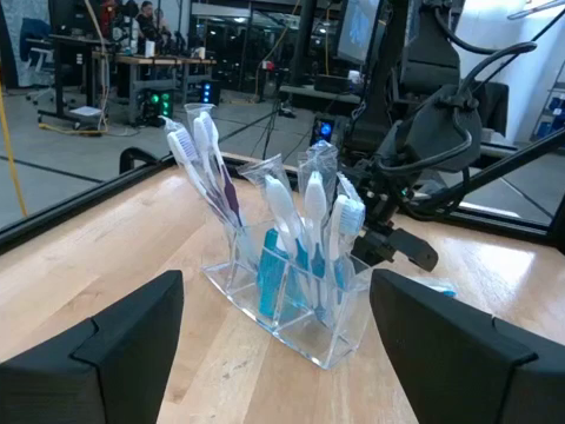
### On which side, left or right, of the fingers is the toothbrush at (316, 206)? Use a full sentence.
To line up with the toothbrush at (316, 206), the gripper must shift right.

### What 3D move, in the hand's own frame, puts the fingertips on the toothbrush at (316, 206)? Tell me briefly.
Move the gripper 53mm to the right, 47mm down and 209mm forward.

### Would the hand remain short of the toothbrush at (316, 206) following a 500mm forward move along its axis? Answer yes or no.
No.

